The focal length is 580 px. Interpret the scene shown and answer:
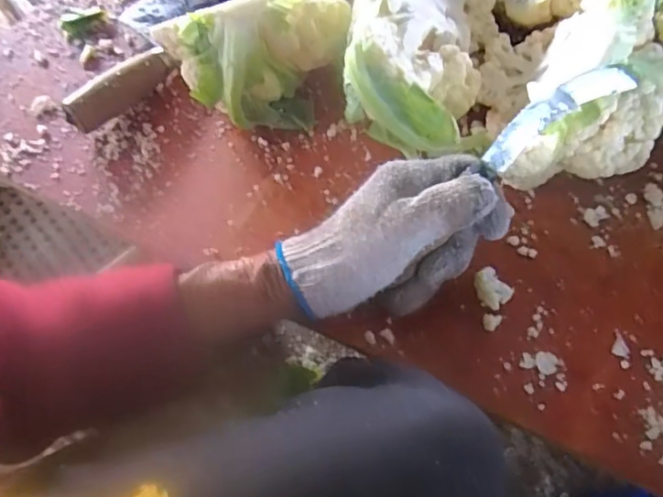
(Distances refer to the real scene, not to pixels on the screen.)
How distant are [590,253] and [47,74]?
47.1 cm

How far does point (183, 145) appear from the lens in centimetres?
47.1

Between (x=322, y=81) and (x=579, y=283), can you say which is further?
(x=322, y=81)

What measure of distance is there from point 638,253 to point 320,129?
0.25 meters

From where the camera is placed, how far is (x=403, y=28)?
378mm

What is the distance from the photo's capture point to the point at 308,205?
430 millimetres

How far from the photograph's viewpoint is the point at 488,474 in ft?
0.84

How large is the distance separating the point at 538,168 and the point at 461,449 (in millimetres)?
194

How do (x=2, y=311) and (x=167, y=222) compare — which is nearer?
(x=2, y=311)

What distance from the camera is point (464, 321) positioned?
1.224ft

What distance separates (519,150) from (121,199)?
0.952 feet

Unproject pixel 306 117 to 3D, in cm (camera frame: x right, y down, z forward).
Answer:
(-1.9, -10.4, 46.6)

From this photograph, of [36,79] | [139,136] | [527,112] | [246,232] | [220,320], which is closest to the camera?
[527,112]

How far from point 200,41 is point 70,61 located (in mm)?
167

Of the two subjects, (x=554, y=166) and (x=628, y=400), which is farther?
(x=554, y=166)

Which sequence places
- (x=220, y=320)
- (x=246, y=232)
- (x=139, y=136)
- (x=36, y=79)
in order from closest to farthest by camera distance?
(x=220, y=320)
(x=246, y=232)
(x=139, y=136)
(x=36, y=79)

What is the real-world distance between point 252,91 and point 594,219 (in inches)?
10.29

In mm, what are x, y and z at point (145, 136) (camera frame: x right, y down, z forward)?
(-146, -88, 476)

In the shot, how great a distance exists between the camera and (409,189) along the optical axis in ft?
1.08

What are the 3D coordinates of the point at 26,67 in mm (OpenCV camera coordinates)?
(-267, -159, 539)

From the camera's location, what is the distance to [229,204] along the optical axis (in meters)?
0.44

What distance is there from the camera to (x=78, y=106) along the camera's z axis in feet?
1.50

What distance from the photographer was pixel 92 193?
0.46 meters
